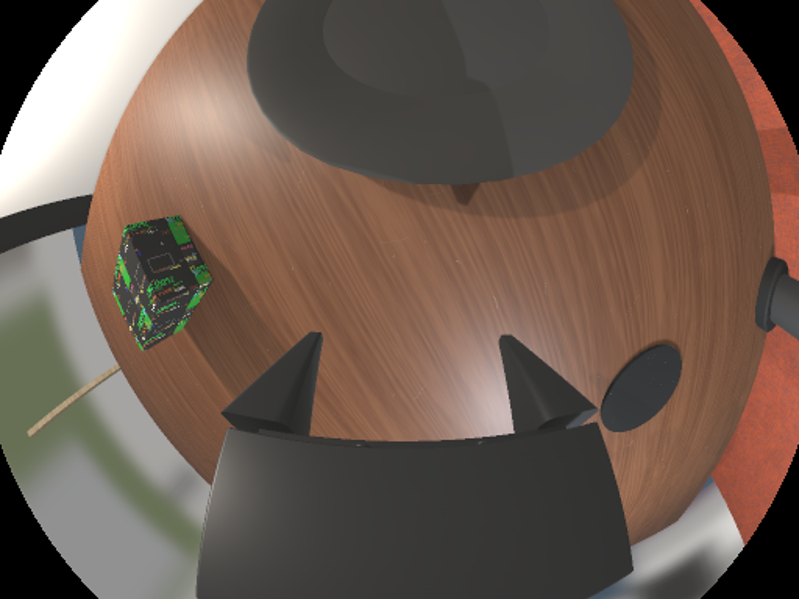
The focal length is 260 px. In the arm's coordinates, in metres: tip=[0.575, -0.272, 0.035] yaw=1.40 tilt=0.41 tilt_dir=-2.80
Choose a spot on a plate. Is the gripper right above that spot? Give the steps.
Plate: pixel (440, 83)
Where the gripper would land: (426, 296)
Offset right in the picture ~ 0.003 m
Offset up in the picture ~ 0.134 m
Picture right, in the arm's axes = (cos(yaw), sin(yaw)) = (cos(1.40), sin(1.40)) = (0.170, 0.985)
Picture up, in the arm's axes = (-sin(yaw), cos(yaw)) = (-0.985, 0.170)
Move = offset right * picture right + offset up * picture up = 0.003 * (0.170, 0.985) + 0.134 * (-0.985, 0.170) = (-0.131, 0.026) m
Target = tip + move = (0.575, -0.272) + (-0.131, 0.026) = (0.444, -0.246) m
Length of the move = sqrt((-0.131)**2 + 0.026**2) = 0.134 m
Lined up (within 0.02 m)? 0.134 >= 0.02, so no
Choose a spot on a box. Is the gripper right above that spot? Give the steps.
Box: pixel (158, 280)
Where the gripper would land: (426, 296)
Offset right in the picture ~ -0.201 m
Offset up in the picture ~ 0.012 m
Picture right, in the arm's axes = (cos(yaw), sin(yaw)) = (cos(1.40), sin(1.40)) = (0.170, 0.985)
Picture up, in the arm's axes = (-sin(yaw), cos(yaw)) = (-0.985, 0.170)
Move = offset right * picture right + offset up * picture up = -0.201 * (0.170, 0.985) + 0.012 * (-0.985, 0.170) = (-0.046, -0.196) m
Target = tip + move = (0.575, -0.272) + (-0.046, -0.196) = (0.529, -0.468) m
Length of the move = sqrt((-0.046)**2 + (-0.196)**2) = 0.201 m
Lined up (within 0.02 m)? 0.201 >= 0.02, so no
